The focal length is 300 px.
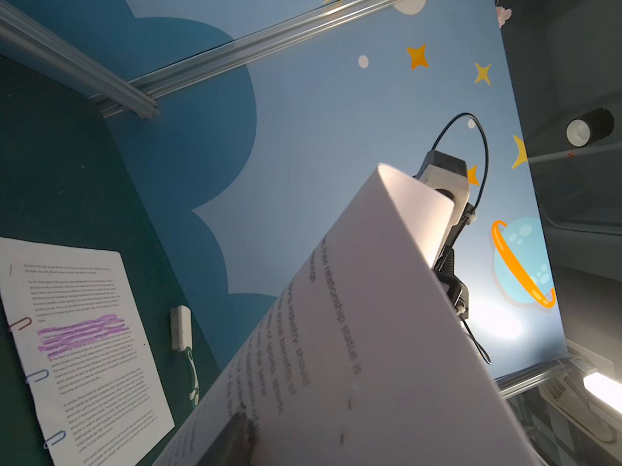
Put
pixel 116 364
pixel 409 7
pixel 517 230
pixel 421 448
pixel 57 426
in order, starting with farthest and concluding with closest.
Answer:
pixel 517 230 → pixel 409 7 → pixel 116 364 → pixel 57 426 → pixel 421 448

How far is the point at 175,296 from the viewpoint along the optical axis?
666 mm

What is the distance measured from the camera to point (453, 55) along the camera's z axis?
28.05 inches

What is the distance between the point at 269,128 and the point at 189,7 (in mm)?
248

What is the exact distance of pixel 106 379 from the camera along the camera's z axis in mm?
413

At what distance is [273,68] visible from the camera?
27.54 inches

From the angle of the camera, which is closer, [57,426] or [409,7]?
[57,426]

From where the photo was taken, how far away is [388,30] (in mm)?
699

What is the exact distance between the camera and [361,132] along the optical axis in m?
0.726

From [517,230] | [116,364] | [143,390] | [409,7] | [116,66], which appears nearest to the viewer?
[116,364]

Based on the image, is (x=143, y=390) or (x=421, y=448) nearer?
(x=421, y=448)

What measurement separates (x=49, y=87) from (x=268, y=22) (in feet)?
1.315

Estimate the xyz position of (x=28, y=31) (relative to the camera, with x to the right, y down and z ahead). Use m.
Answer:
(-0.336, -0.227, 0.396)

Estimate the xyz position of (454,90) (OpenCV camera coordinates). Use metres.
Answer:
(0.356, -0.326, 0.723)

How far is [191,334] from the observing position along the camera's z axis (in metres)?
0.679

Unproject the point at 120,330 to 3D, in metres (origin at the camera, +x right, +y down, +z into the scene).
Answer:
(-0.287, 0.140, 0.470)

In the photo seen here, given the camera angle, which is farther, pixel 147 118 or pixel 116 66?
pixel 147 118

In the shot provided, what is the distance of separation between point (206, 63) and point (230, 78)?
0.052 meters

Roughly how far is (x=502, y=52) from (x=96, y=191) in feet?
3.028

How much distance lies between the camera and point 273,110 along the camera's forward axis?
2.333ft

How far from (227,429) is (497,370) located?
3.277 ft

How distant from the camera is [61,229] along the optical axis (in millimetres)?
441

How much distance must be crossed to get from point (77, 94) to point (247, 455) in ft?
2.382
